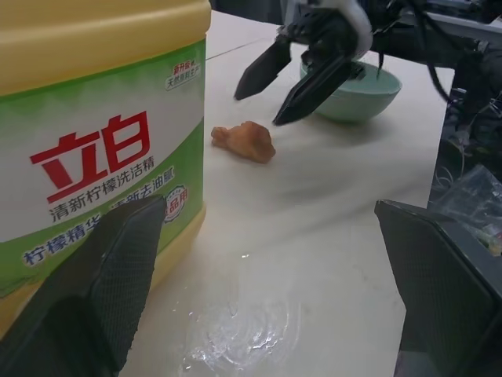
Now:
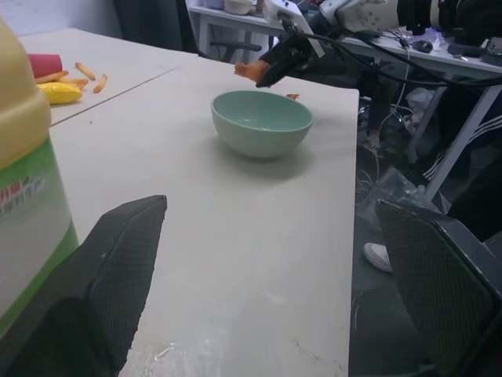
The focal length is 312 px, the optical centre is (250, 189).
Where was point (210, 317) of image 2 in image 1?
[285, 237]
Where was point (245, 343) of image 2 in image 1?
[314, 261]
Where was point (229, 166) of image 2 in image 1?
[311, 124]
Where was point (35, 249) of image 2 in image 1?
[186, 120]
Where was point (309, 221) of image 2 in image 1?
[384, 179]
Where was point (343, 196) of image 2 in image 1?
[422, 164]
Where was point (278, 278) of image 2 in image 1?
[349, 219]
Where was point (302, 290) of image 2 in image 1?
[370, 232]
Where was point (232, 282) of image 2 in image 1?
[306, 214]
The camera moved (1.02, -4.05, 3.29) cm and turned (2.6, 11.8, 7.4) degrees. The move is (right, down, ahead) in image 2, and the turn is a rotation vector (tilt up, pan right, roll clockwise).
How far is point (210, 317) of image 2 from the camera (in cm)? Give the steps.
Match in image 1: (285, 237)
Lens distortion: small
With the camera's turn undone = (285, 237) rotated by (-2.6, -11.8, -7.4) degrees = (228, 251)
Parallax in y = 251 - 317 = -66 px
Pixels from centre = 251 - 189 = 62 px
Depth = (focal length * move down - pixels from centre * move ahead) / parallax = (312 * (-4.05) - 62 * 3.29) / (-66) = (-1263.6 - 203.98) / (-66) = -1467.58 / (-66) = 22.2 cm
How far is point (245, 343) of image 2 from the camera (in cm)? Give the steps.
Match in image 1: (314, 261)
Lens distortion: small
With the camera's turn undone = (314, 261) rotated by (-2.6, -11.8, -7.4) degrees = (259, 270)
Parallax in y = 270 - 343 = -73 px
Pixels from centre = 270 - 189 = 81 px
Depth = (focal length * move down - pixels from centre * move ahead) / parallax = (312 * (-4.05) - 81 * 3.29) / (-73) = (-1263.6 - 266.49) / (-73) = -1530.09 / (-73) = 21.0 cm
